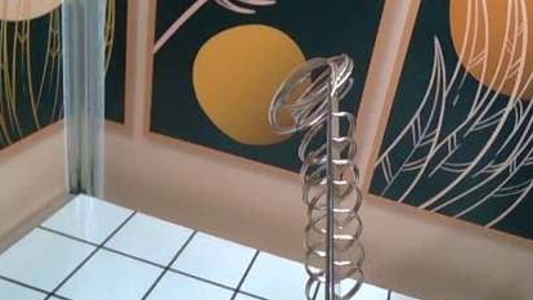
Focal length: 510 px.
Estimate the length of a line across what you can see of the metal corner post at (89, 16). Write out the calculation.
True size ≈ 5.4 cm
Endpoints: (63, 16), (104, 16)
Size in pixels = 104 - 63 = 41 px
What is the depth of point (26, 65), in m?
0.662
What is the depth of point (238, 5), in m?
0.684
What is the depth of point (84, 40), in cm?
72.7
